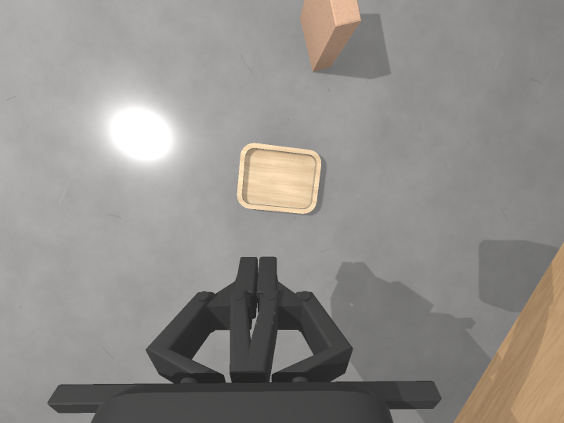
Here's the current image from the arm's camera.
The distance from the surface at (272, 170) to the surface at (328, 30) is 4.8 inches.
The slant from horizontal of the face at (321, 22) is 90°.
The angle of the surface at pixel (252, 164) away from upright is 90°.
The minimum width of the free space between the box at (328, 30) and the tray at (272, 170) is 3.0 inches.
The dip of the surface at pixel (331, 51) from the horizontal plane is 90°.
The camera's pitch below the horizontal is 81°.
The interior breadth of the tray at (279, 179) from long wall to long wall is 2.2 inches.
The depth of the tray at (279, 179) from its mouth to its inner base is 0.3 inches.
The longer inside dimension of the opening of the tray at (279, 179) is 2.8 inches.
